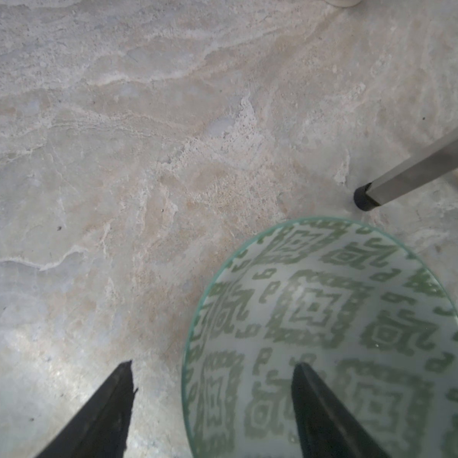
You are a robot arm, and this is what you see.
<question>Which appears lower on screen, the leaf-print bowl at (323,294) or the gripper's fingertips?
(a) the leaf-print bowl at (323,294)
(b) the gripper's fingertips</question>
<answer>b</answer>
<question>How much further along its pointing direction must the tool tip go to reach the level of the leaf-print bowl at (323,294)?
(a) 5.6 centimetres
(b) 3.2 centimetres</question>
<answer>a</answer>
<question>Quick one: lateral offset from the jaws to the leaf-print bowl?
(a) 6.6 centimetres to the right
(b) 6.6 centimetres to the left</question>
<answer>a</answer>
